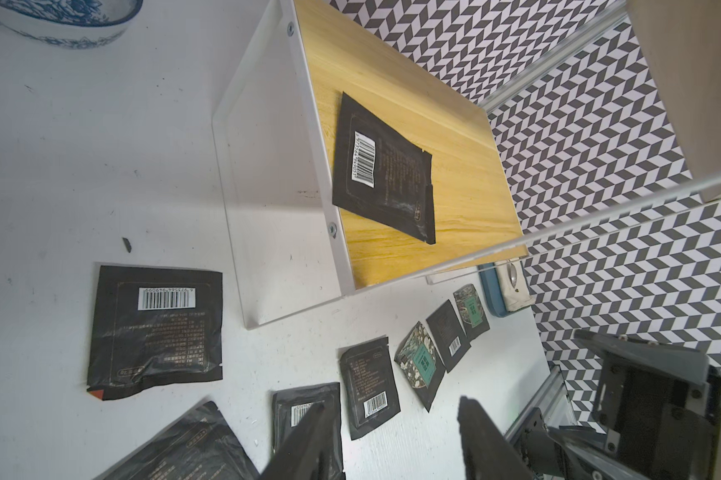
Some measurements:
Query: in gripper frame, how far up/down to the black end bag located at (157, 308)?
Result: Down: 5.6cm
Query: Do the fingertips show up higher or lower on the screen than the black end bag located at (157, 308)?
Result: Lower
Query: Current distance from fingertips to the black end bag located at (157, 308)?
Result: Around 22.0cm
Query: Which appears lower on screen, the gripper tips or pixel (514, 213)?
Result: The gripper tips
